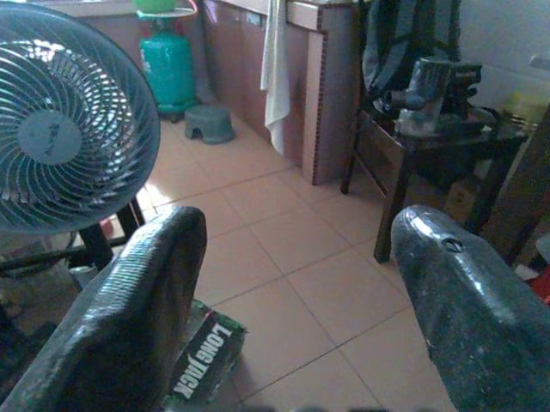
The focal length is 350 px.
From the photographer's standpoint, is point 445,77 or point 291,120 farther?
point 291,120

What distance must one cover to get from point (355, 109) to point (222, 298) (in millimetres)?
733

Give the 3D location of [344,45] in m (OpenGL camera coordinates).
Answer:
(0.208, 0.506, -1.085)

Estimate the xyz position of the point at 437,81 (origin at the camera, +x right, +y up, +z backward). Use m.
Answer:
(0.385, 0.302, -0.832)

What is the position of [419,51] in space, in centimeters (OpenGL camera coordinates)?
(39.3, 42.7, -95.5)

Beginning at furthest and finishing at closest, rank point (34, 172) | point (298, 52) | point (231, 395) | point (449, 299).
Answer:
point (298, 52) → point (231, 395) → point (34, 172) → point (449, 299)

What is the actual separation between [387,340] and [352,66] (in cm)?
83.6

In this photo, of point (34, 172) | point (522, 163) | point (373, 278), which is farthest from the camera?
point (373, 278)

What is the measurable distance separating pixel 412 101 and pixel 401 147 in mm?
115

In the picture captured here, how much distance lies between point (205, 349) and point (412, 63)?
2.934ft

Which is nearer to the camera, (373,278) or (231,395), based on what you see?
(231,395)

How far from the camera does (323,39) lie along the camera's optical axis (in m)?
1.049

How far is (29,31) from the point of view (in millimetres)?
345

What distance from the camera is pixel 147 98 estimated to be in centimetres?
42.9

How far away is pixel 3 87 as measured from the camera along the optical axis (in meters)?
0.349

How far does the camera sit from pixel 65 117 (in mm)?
382

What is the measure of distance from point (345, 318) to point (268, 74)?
0.861 m

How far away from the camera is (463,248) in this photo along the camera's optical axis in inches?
2.84

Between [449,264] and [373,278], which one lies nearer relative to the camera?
[449,264]

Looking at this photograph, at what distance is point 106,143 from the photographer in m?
0.419

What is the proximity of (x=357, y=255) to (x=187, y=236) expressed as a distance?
3.374 feet

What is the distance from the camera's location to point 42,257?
792 mm

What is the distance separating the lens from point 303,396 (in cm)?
76.7
